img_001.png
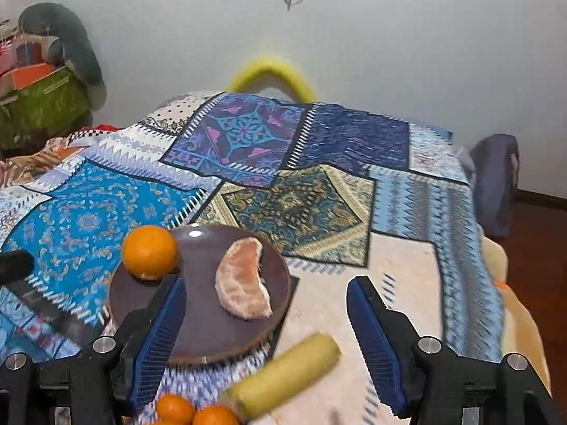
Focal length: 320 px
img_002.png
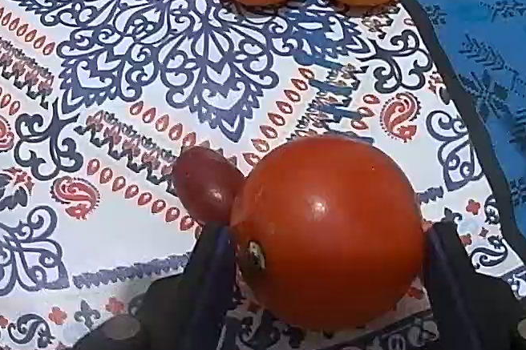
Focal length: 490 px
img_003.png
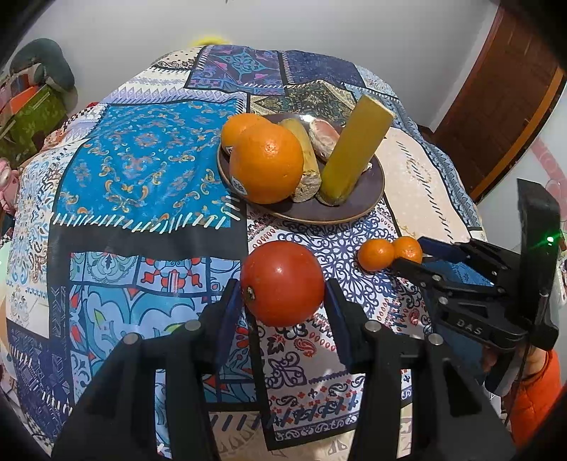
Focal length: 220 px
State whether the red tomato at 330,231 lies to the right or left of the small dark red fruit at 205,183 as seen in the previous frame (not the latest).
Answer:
Right.
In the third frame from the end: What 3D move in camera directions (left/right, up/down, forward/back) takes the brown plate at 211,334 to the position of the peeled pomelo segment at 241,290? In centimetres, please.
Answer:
Right: 2.6cm, up: 3.9cm, forward: 2.2cm.
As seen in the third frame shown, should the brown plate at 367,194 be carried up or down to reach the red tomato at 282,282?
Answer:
Down.
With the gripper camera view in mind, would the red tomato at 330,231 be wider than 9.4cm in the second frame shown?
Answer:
No.
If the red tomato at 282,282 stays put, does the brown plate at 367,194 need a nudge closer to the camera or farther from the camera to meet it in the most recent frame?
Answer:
Closer.
